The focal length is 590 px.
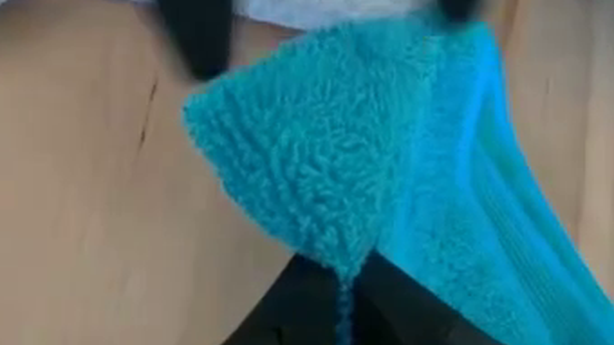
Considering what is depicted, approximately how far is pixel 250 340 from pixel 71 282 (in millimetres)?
119

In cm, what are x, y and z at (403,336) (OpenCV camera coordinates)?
(1.2, 2.1, 7.5)

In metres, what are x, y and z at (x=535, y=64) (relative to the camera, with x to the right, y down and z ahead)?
(0.084, -0.040, 0.224)

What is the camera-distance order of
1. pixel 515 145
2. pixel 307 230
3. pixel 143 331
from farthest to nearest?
pixel 515 145 → pixel 143 331 → pixel 307 230

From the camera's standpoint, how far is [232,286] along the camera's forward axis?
7.08 inches

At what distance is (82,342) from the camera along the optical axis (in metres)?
0.168

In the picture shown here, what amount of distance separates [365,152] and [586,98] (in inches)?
6.02

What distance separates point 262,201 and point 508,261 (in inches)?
4.65

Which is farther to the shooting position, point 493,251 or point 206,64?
point 493,251

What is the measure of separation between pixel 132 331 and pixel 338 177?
0.338 feet

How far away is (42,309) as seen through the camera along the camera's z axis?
0.555 feet

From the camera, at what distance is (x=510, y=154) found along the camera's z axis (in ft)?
0.672

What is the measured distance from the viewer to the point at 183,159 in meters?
0.191

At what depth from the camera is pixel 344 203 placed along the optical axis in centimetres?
9.7

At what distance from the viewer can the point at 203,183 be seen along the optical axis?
0.189 m

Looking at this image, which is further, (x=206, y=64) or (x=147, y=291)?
(x=147, y=291)

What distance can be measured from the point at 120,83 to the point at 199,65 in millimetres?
99

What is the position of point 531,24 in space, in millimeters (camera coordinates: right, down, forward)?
(85, -56, 229)

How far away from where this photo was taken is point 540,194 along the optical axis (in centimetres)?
20.3

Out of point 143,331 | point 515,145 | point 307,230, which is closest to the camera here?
point 307,230

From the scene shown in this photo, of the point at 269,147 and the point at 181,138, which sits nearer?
the point at 269,147

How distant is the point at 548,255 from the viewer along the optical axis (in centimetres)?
19.2
